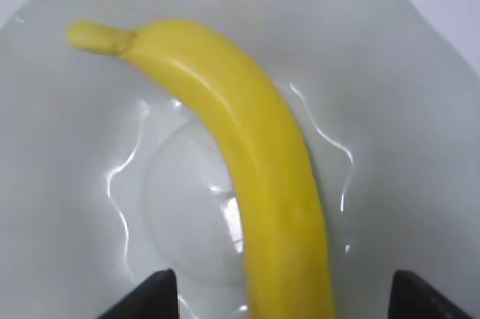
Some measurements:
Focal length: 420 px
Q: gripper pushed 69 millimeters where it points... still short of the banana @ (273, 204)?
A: No
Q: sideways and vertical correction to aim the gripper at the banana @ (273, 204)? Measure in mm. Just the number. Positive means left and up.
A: [3, 7]
